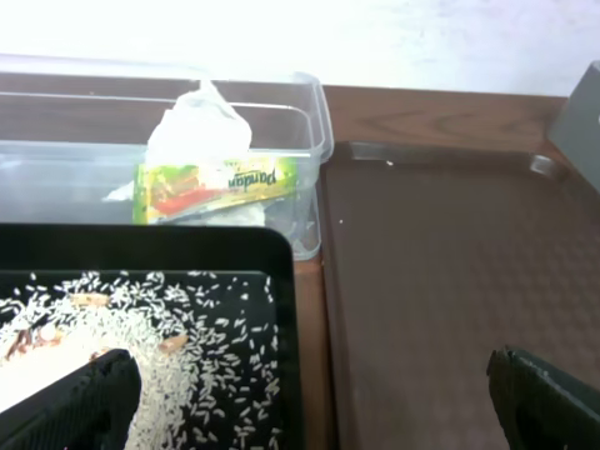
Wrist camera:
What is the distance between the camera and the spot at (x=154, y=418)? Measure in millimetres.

About 238 millimetres.

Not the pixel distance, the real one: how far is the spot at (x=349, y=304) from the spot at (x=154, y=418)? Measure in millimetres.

About 152 millimetres.

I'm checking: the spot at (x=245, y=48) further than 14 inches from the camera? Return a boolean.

True

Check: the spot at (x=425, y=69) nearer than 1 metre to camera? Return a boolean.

True

